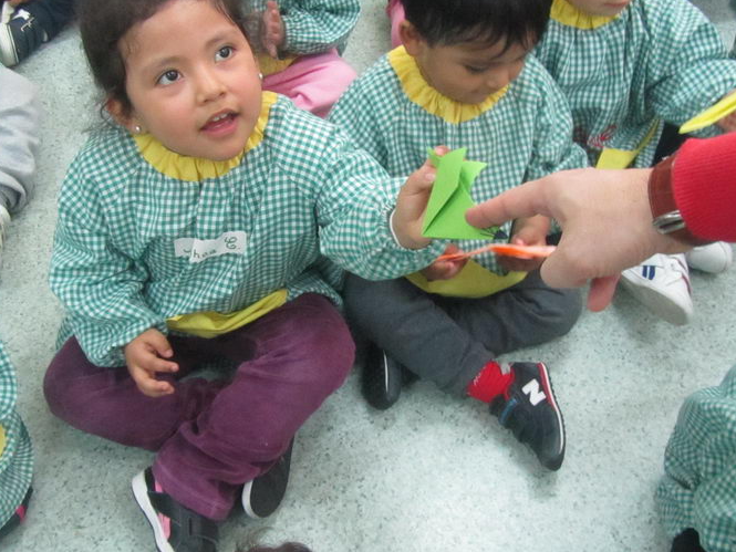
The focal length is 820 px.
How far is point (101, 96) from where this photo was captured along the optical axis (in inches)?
42.1

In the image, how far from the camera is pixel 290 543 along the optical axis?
33.3 inches

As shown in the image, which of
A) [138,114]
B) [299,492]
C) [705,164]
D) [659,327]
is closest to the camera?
[705,164]

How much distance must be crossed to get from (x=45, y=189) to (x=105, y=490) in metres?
0.67

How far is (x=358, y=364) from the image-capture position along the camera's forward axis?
4.34 feet

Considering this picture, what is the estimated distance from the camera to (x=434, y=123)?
3.97ft

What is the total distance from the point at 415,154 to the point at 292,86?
0.45 m

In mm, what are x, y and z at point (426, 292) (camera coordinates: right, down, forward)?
(92, 27, 1303)

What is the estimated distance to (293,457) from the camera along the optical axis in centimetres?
122

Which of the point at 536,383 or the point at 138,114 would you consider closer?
the point at 138,114

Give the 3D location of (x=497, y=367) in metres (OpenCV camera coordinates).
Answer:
(0.19, 0.14, 1.24)

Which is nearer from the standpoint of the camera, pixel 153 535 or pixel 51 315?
pixel 153 535

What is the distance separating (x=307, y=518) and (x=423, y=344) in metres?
0.30

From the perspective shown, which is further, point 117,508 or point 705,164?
point 117,508

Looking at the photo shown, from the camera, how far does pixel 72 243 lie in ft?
3.57

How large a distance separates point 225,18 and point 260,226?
268 millimetres

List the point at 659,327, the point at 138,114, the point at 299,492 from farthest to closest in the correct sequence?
the point at 659,327, the point at 299,492, the point at 138,114

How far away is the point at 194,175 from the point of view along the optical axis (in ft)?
3.41

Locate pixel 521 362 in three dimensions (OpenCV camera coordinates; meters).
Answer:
(0.24, 0.14, 1.29)

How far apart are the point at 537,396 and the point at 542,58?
0.56m

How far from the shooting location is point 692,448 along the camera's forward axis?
1037 mm

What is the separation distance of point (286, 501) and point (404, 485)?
17cm

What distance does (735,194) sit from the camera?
0.72 m
